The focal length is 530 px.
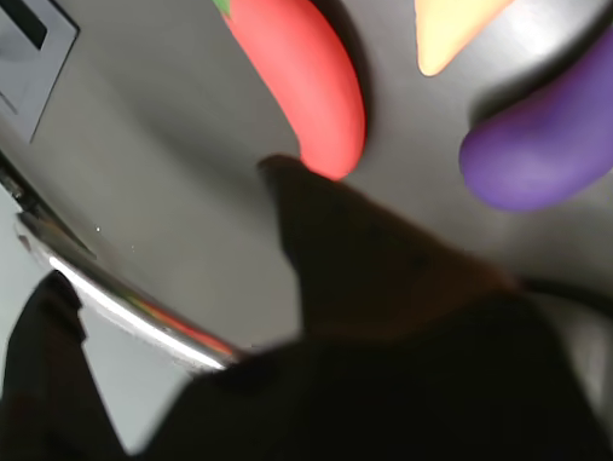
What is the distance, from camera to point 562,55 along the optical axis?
18.7 centimetres

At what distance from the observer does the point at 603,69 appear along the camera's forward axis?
15.7 centimetres

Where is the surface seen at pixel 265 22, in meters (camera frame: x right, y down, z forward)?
(-0.017, -0.088, 0.207)

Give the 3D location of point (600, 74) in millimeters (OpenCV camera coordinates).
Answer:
(109, -58, 159)

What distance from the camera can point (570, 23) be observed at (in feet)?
0.58

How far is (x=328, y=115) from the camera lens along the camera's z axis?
9.15 inches

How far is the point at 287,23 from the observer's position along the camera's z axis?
0.21 metres

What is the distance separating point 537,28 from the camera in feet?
0.61

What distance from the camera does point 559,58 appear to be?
0.19m

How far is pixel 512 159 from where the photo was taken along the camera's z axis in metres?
0.19

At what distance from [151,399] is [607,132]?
497 mm

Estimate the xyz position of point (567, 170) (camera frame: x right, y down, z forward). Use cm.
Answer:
(10.2, -2.4, 18.1)

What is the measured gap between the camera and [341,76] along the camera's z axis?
0.22 meters
